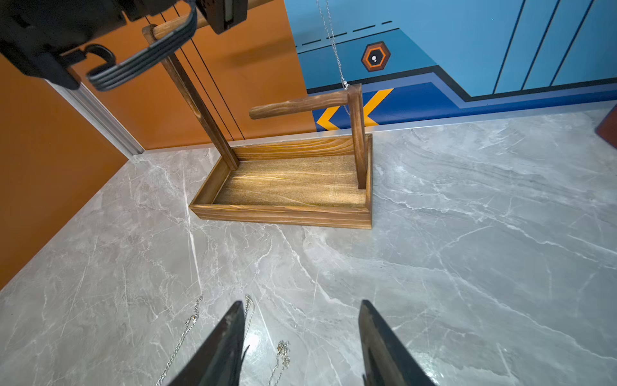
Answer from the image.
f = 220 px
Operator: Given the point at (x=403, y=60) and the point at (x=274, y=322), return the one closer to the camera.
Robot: point at (x=274, y=322)
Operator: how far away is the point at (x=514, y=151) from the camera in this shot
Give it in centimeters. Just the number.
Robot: 30.7
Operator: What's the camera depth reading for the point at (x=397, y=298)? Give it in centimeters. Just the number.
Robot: 23.5
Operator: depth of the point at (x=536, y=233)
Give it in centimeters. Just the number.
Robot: 23.6
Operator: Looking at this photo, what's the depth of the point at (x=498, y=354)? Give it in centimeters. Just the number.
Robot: 18.7
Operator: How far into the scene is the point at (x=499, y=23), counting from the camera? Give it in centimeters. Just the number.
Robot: 31.0
